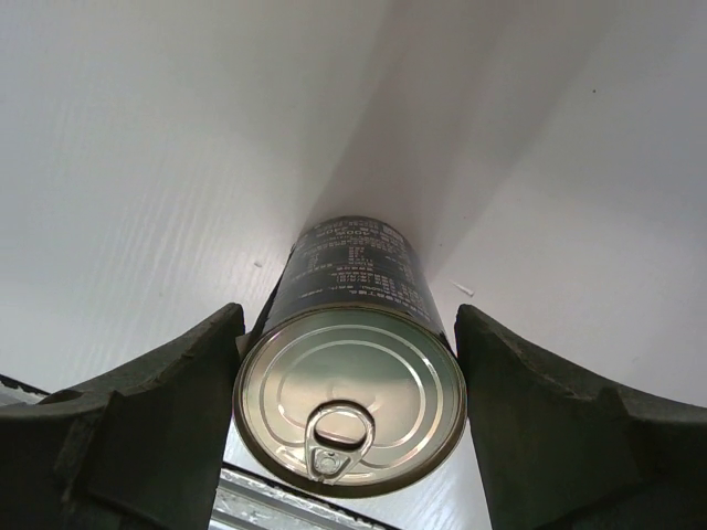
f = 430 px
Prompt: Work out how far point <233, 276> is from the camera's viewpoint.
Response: 0.241 metres

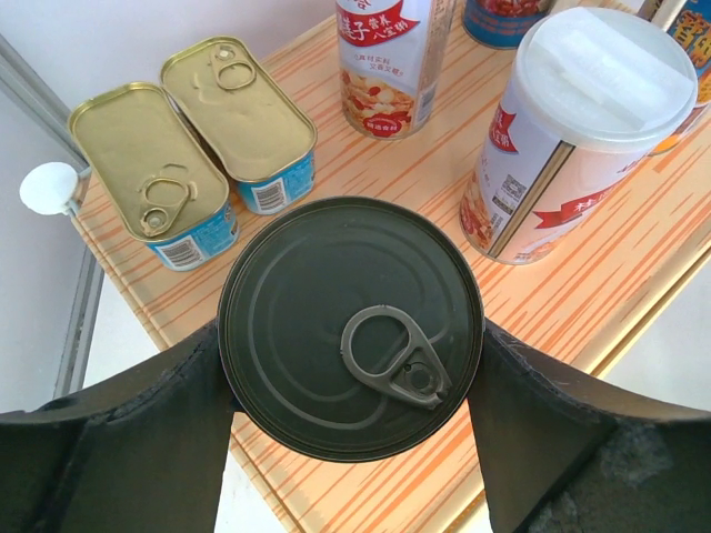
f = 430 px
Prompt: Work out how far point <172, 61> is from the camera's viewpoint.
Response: 0.250 metres

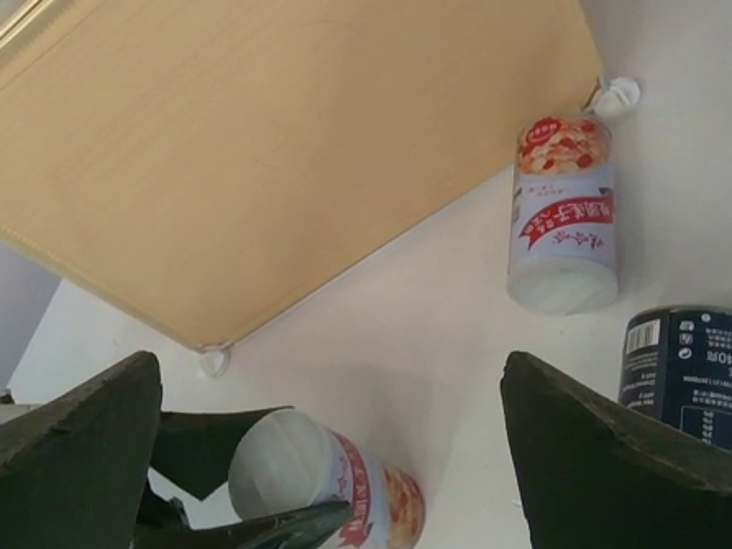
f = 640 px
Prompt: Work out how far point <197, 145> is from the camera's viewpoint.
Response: 0.420 metres

